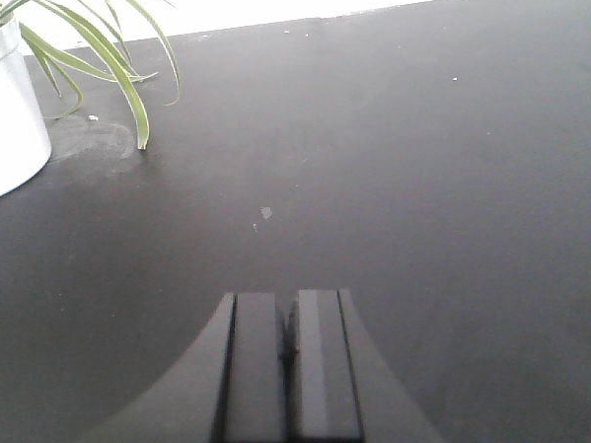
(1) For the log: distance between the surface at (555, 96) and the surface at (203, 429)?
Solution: 473 millimetres
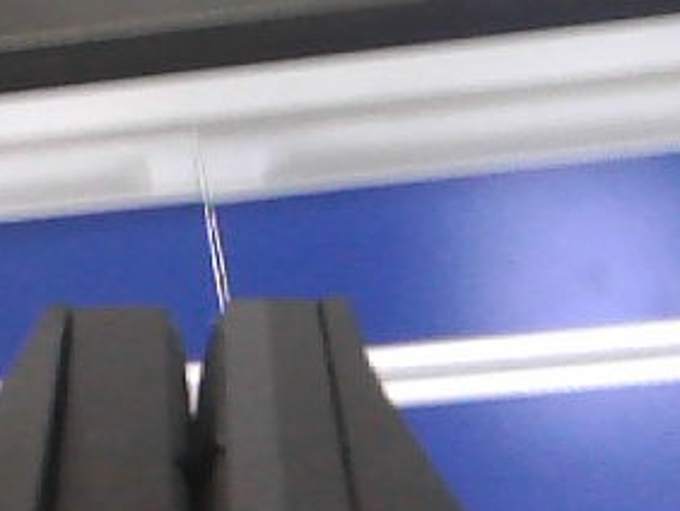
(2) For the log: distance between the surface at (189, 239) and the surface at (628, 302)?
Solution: 193 millimetres
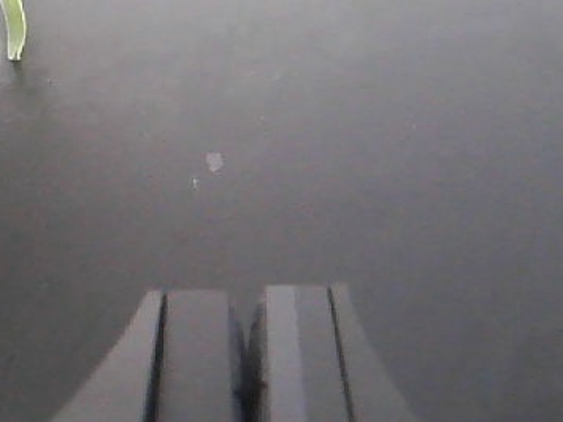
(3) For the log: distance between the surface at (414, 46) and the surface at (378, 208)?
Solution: 133 millimetres
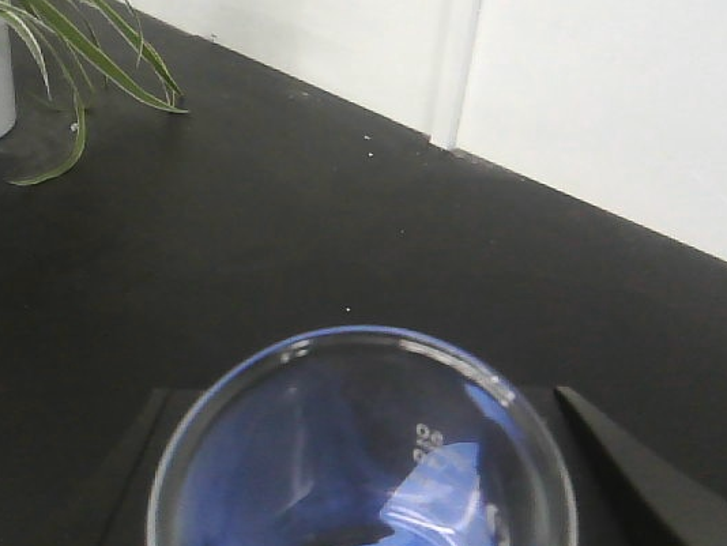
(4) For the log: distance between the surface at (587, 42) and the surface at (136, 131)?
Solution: 466 millimetres
